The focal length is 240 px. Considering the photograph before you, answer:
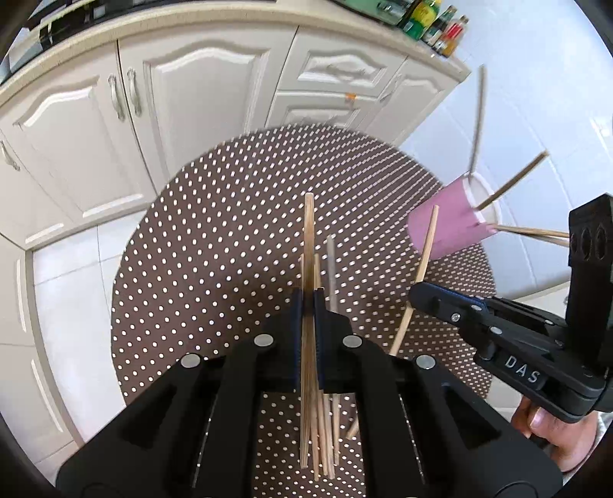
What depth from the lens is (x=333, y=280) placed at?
23.5 cm

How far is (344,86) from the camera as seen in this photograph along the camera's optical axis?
629 millimetres

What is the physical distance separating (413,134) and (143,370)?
52.37 inches

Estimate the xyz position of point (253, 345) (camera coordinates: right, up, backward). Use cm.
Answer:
(-1.9, -3.9, -7.7)

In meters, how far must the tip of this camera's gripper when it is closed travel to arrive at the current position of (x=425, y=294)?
0.08

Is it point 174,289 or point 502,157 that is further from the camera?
point 502,157

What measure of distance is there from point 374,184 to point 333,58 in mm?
453

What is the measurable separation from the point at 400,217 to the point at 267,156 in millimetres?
192

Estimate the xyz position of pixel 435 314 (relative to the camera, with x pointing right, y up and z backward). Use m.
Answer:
(0.080, -0.048, -0.127)

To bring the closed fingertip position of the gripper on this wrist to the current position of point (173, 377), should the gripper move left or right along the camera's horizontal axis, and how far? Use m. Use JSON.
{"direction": "left", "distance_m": 0.042}

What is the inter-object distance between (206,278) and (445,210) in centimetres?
26.3

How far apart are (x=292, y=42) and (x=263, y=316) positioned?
0.57m

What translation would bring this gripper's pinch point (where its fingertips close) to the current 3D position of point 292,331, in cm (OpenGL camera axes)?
(-0.5, -0.2, 4.4)

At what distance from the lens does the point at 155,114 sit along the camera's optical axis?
44.2 centimetres

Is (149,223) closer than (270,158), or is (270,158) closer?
(149,223)

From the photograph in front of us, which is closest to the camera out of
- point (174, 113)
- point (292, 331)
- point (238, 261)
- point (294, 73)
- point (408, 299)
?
point (292, 331)

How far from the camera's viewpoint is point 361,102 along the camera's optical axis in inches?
28.95

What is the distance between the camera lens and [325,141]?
0.31 meters

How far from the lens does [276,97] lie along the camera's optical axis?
0.58 m

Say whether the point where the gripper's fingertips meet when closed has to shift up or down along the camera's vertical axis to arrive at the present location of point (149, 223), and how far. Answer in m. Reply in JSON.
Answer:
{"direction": "up", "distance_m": 0.048}

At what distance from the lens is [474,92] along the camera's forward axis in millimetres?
683

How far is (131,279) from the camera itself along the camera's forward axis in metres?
0.17

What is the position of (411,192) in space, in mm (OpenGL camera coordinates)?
(159, 68, -334)

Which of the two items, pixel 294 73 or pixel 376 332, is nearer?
pixel 376 332

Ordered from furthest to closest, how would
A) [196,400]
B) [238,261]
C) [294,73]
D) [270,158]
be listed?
[294,73] → [270,158] → [238,261] → [196,400]

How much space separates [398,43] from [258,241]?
70.3 cm

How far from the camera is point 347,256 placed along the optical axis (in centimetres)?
25.6
